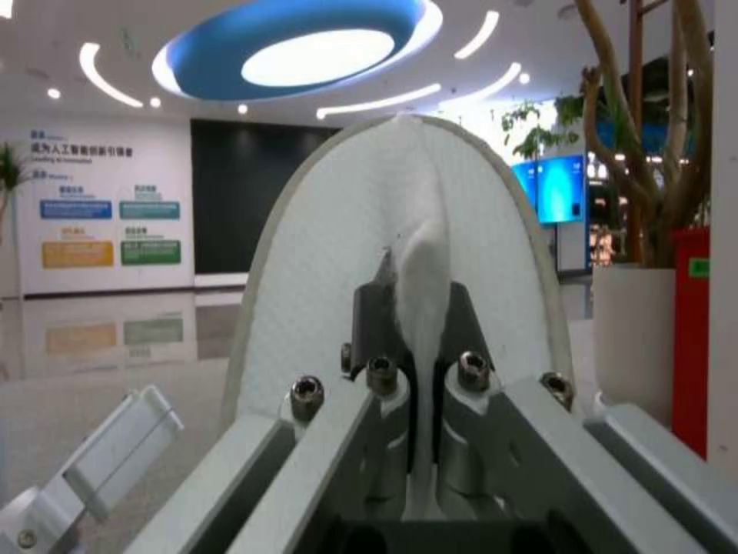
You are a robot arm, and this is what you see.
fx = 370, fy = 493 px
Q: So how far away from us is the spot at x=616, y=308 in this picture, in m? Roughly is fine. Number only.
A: 1.41
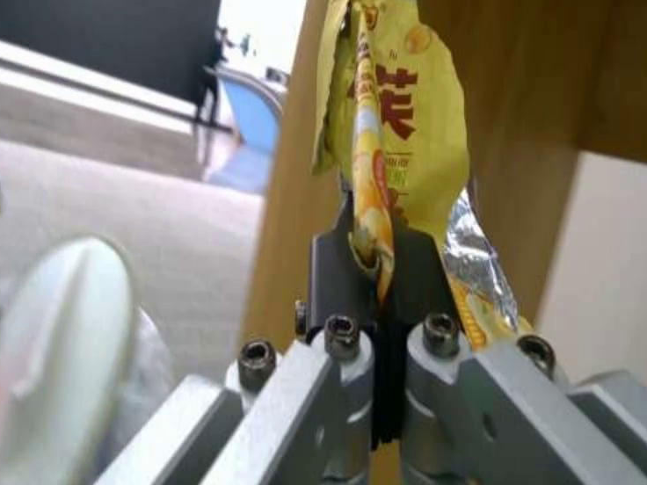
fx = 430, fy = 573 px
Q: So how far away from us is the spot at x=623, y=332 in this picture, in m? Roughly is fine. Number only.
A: 0.72
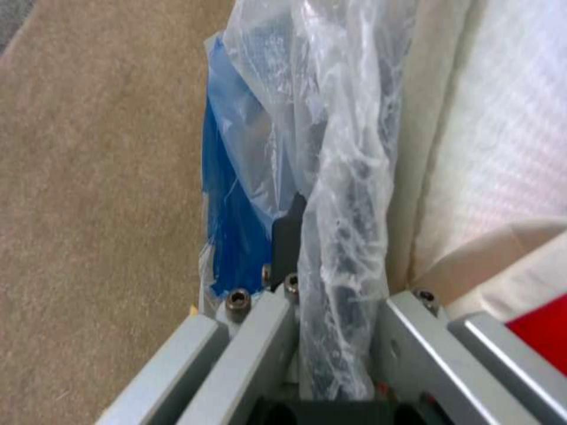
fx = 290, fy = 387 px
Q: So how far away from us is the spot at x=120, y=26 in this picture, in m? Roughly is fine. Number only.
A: 0.46
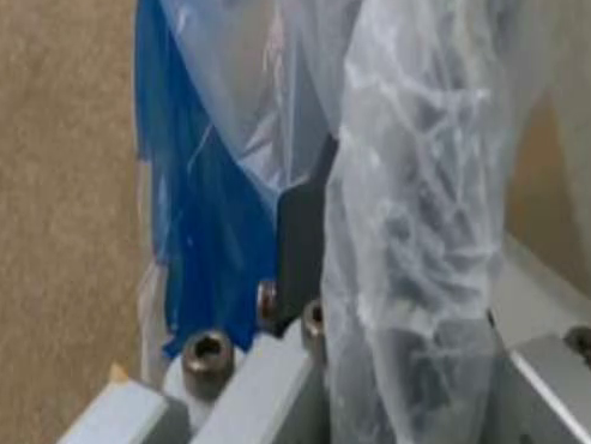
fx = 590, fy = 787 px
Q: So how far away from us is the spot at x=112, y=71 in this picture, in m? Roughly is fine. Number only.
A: 0.55
